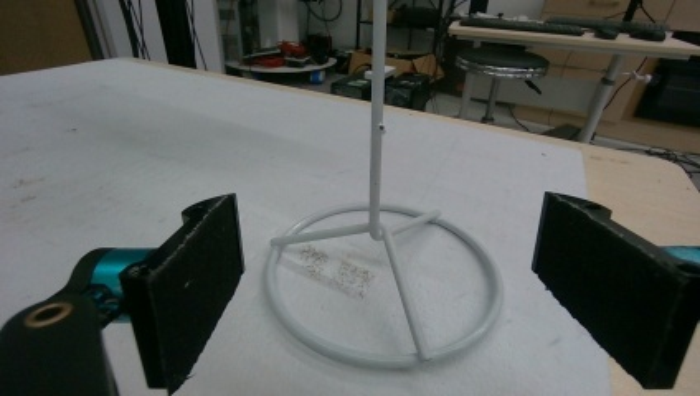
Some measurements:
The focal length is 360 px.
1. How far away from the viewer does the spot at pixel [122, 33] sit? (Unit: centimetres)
129.2
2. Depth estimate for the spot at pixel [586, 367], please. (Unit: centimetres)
16.7
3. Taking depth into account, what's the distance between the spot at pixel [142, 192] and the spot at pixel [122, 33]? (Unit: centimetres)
133.9
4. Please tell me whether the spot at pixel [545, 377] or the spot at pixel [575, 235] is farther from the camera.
spot at pixel [545, 377]
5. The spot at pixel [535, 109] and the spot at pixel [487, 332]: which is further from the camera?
spot at pixel [535, 109]
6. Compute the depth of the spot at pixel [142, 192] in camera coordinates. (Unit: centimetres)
28.6
